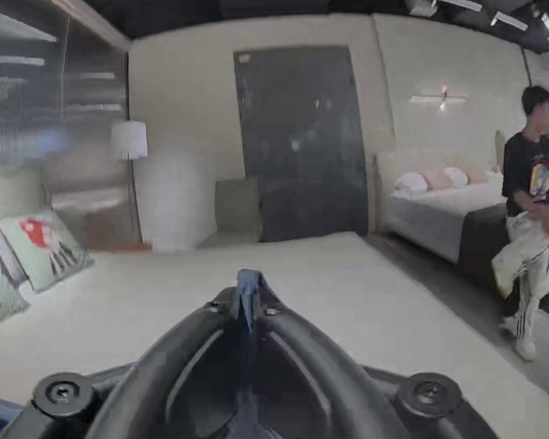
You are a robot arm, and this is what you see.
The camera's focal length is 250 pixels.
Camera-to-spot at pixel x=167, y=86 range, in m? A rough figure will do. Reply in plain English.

The depth is 2.6 m.

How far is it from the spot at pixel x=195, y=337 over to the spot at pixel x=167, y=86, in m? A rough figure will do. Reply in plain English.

roughly 3.2 m

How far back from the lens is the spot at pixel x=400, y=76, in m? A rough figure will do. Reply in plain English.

About 2.7 m from the camera.

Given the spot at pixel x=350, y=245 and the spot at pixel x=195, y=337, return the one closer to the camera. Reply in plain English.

That would be the spot at pixel x=195, y=337.

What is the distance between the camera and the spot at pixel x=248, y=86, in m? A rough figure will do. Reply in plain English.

About 2.6 m.

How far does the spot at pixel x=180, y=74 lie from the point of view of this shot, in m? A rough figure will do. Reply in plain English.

Around 2.5 m.

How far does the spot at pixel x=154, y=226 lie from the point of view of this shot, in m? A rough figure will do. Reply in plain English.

Maybe 2.9 m.

